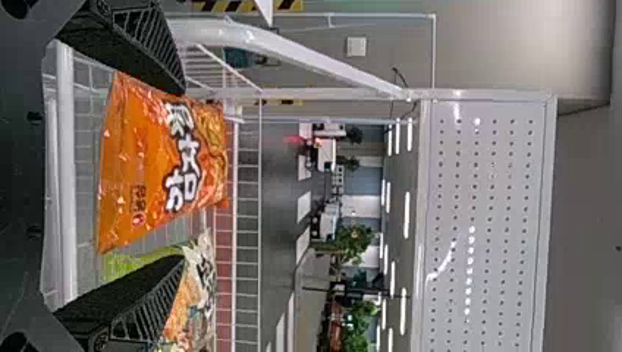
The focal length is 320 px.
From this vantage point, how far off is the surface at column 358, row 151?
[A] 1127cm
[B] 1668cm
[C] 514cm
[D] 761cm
[A] 1127cm
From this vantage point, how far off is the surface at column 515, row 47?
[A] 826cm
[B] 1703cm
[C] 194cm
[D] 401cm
[C] 194cm
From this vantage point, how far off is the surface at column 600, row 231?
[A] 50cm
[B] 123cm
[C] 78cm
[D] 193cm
[D] 193cm
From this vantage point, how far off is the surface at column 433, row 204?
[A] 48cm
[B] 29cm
[A] 48cm
